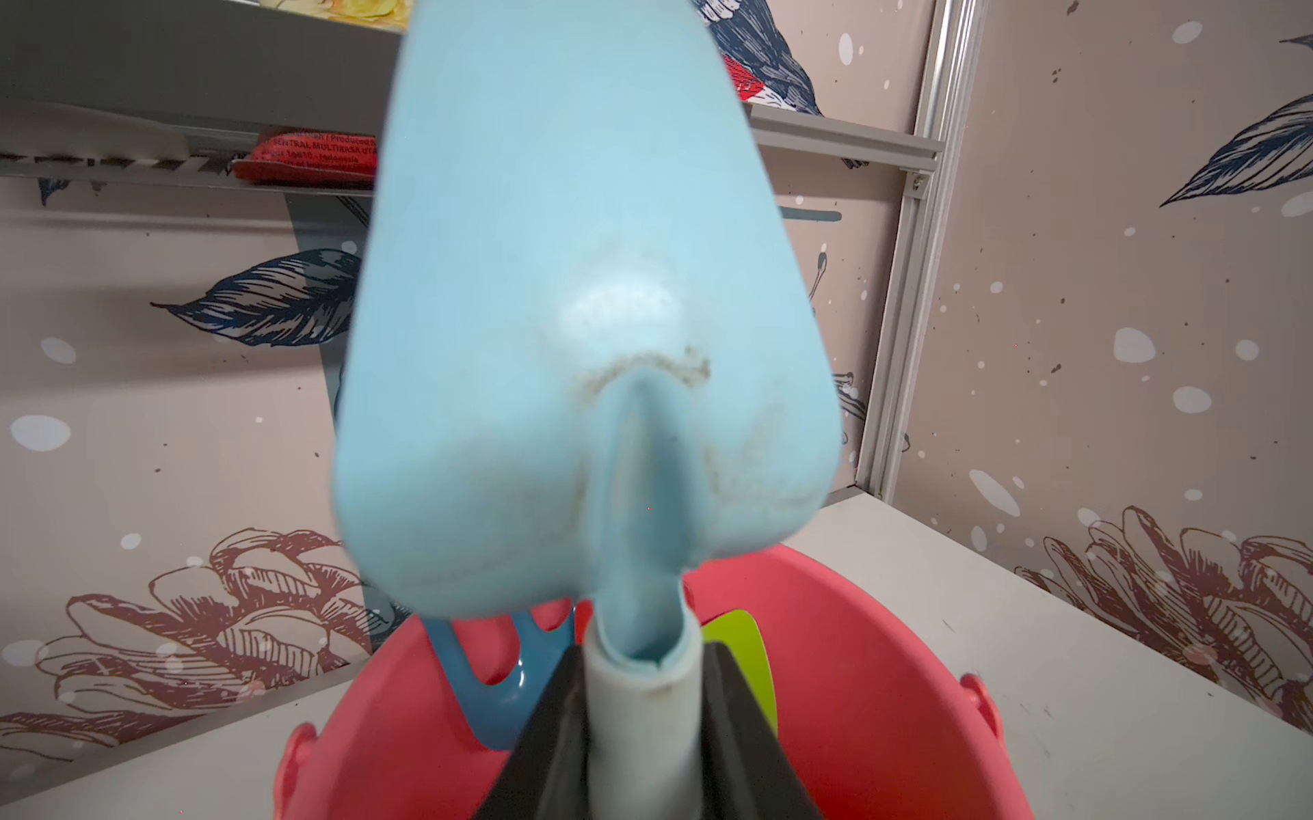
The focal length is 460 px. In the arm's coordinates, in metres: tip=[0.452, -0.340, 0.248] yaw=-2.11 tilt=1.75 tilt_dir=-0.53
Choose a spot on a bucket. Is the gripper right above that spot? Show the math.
Bucket: pixel (891, 736)
Where the gripper would land: (648, 660)
Error right in the picture ≈ 0.092 m
Error up in the picture ≈ 0.053 m, after correcting for the viewing angle (in raw pixels, the point is below the landing spot)
Picture right, in the arm's axes = (cos(yaw), sin(yaw)) = (cos(-2.11), sin(-2.11)) = (-0.513, -0.858)
Picture up, in the arm's axes = (-sin(yaw), cos(yaw)) = (0.858, -0.513)
Move = error right * picture right + error up * picture up = 0.092 * (-0.513, -0.858) + 0.053 * (0.858, -0.513) = (-0.002, -0.106) m
Target = tip + move = (0.452, -0.340) + (-0.002, -0.106) = (0.450, -0.446) m
Length of the move = sqrt((-0.002)^2 + (-0.106)^2) = 0.106 m
Lined up (within 0.02 m)? 0.106 >= 0.02, so no
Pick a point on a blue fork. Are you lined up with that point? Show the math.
Blue fork: pixel (499, 707)
Where the gripper would land: (648, 660)
Error right in the picture ≈ -0.058 m
Error up in the picture ≈ 0.068 m, after correcting for the viewing angle (in raw pixels, the point is below the landing spot)
Picture right, in the arm's axes = (cos(yaw), sin(yaw)) = (cos(-2.11), sin(-2.11)) = (-0.513, -0.858)
Picture up, in the arm's axes = (-sin(yaw), cos(yaw)) = (0.858, -0.513)
Move = error right * picture right + error up * picture up = -0.058 * (-0.513, -0.858) + 0.068 * (0.858, -0.513) = (0.088, 0.015) m
Target = tip + move = (0.452, -0.340) + (0.088, 0.015) = (0.540, -0.325) m
Length of the move = sqrt(0.088^2 + 0.015^2) = 0.089 m
Lined up (within 0.02 m)? 0.089 >= 0.02, so no
